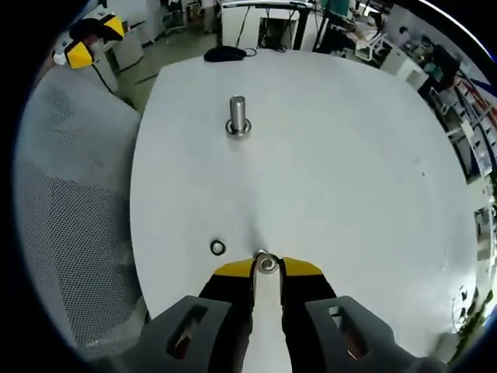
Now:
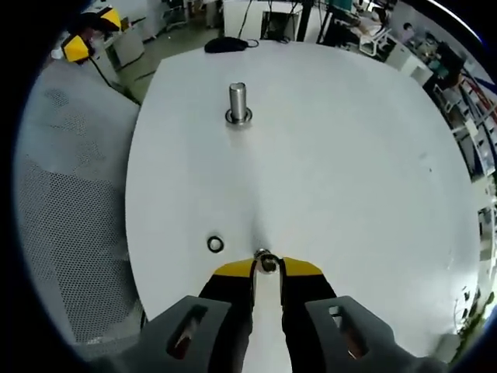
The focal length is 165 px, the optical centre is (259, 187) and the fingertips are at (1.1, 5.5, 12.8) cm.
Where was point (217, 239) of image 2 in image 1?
[219, 243]
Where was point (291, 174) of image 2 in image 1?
[288, 181]
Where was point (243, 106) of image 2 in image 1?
[242, 118]
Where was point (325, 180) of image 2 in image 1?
[320, 186]
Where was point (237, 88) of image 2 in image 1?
[237, 101]
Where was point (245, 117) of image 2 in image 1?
[244, 128]
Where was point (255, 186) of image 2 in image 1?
[254, 192]
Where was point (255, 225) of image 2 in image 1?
[254, 229]
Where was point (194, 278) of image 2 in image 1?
[195, 280]
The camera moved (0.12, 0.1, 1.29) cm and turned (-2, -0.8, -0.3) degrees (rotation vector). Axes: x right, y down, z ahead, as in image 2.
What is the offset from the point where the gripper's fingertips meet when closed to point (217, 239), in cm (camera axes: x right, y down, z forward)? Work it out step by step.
Match in image 1: (219, 243)
Lens distortion: small
With the camera's turn undone = (219, 243) rotated by (2, 0.8, 0.3) degrees = (222, 236)
Disparity in x = 222 - 217 = 5 px, too small to triangulate
Depth by eye ≈ 17.0 cm
Right of the camera ≈ -4.7 cm
Down from the camera ≈ 5.8 cm
Offset = (right, down, depth) - fingertips = (-4.7, 5.8, 17.0) - (1.1, 5.5, 12.8) = (-5.8, 0.3, 4.2) cm
Between the fingers? no
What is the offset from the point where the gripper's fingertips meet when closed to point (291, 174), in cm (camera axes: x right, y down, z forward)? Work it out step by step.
Match in image 1: (288, 181)
Lens distortion: small
With the camera's turn undone = (288, 181) rotated by (2, 0.8, 0.3) degrees = (290, 175)
Disparity in x = 290 - 291 = -1 px, too small to triangulate
Depth by eye ≈ 20.1 cm
Right of the camera = (x - centre x) · depth / focal length = (291 - 259) · 20.1 / 165 = 3.9 cm
Down from the camera = (y - centre y) · depth / focal length = (174 - 187) · 20.1 / 165 = -1.6 cm
Offset = (right, down, depth) - fingertips = (3.9, -1.6, 20.1) - (1.1, 5.5, 12.8) = (2.8, -7.1, 7.3) cm
Between the fingers? no
